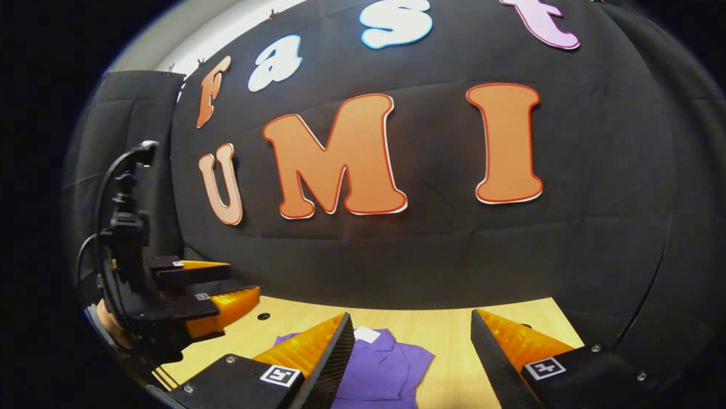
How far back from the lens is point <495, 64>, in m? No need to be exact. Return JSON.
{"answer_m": 0.35}
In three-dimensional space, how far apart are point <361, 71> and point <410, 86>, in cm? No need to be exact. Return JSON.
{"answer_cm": 12}
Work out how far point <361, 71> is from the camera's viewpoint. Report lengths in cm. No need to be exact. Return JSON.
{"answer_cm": 45}
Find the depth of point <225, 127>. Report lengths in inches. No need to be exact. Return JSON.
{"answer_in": 25}
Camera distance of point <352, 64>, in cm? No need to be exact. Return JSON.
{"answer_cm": 46}
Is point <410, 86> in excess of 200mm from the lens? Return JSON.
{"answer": true}
